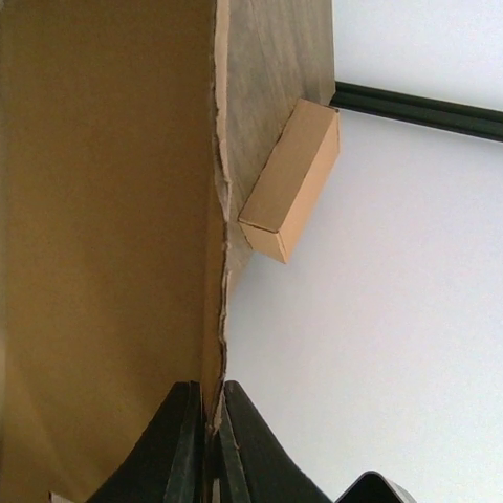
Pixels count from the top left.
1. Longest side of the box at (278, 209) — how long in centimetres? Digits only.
19.7
